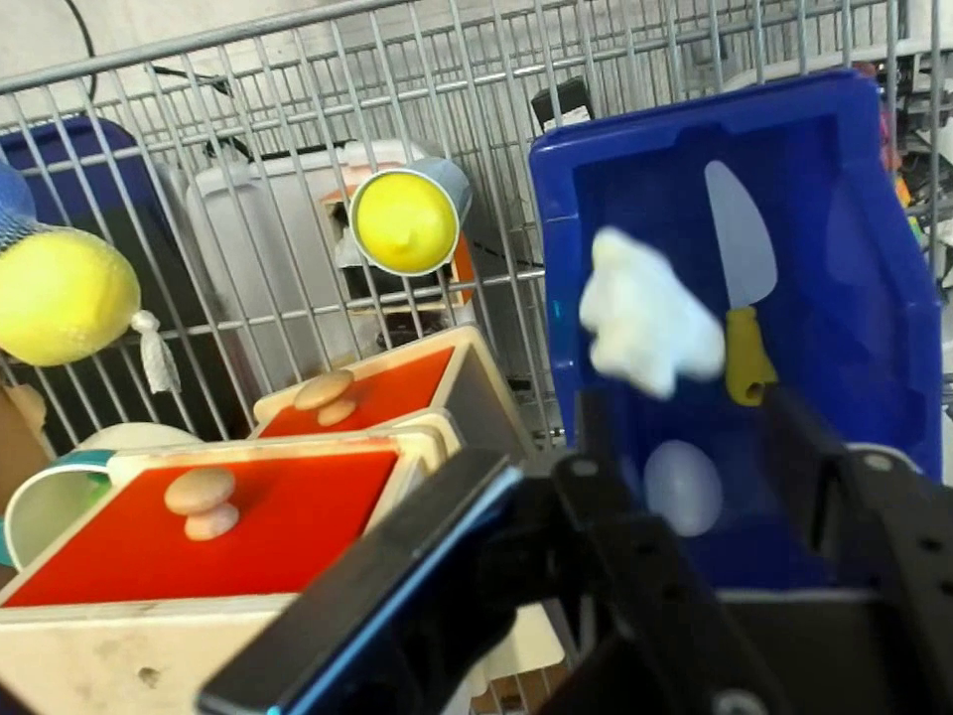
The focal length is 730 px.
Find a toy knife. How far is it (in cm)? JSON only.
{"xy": [747, 267], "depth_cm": 36.7}
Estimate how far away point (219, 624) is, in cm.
21.5
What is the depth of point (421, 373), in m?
0.383
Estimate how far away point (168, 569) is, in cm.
24.8
